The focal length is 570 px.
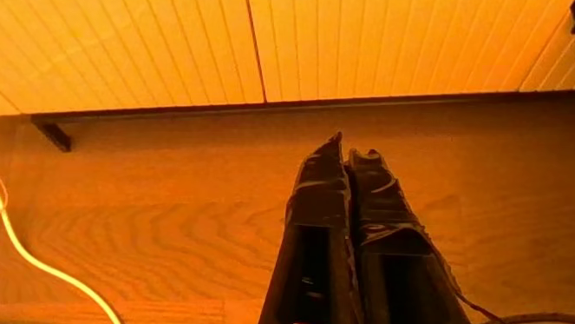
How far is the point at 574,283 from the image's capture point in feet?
2.497

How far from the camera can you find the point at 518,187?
0.820 m

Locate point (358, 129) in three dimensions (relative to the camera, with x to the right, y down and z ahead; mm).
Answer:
(111, -49, 880)

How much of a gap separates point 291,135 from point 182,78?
0.254 metres

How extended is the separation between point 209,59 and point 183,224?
30.1 cm

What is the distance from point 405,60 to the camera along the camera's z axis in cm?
65.1

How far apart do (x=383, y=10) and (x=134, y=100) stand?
34.0 cm

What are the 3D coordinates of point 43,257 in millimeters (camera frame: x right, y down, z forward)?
(-371, 146, 852)

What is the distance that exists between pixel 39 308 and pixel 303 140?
18.44 inches

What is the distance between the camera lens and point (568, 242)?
30.81 inches

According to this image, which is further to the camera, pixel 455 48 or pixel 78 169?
pixel 78 169

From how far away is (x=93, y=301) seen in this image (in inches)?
32.23

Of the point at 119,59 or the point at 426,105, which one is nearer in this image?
the point at 119,59

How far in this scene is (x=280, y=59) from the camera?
0.648 meters

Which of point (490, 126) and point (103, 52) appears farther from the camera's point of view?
point (490, 126)

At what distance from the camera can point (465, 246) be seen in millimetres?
795

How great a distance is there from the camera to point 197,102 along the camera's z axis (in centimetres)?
73.6

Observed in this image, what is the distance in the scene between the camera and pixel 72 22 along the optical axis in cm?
57.4

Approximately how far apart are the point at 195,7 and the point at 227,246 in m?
0.386

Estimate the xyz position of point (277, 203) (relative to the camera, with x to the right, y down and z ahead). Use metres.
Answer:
(-0.015, 0.063, 0.847)

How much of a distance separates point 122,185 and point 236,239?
0.671 feet
